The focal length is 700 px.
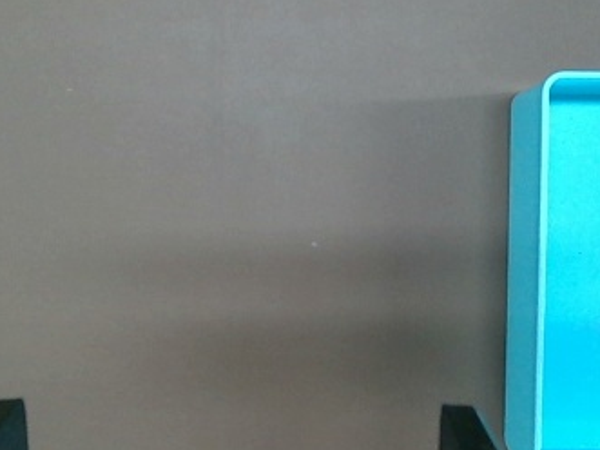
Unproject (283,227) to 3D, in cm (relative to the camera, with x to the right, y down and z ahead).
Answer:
(-1.4, 0.1, 58.5)

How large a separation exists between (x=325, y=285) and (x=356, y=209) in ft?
0.225

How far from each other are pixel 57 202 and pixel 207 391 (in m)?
0.203

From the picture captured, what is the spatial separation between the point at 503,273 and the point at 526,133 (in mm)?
129

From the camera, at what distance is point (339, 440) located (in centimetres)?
61.2

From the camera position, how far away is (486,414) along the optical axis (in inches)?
23.98

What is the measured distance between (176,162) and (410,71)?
0.206 m

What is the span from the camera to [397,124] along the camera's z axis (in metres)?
0.574

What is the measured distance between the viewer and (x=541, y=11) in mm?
561

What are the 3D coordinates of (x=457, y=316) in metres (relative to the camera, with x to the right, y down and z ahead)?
(0.132, 0.075, 0.597)

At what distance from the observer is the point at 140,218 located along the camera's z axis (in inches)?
22.97

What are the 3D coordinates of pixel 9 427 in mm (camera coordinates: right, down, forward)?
(-58, 40, 143)

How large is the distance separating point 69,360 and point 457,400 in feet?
1.081

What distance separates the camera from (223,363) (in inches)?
23.69

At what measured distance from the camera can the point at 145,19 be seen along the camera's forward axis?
0.560 meters

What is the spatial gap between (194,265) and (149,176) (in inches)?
3.27

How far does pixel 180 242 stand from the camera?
0.586m

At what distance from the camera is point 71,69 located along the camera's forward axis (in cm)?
56.5
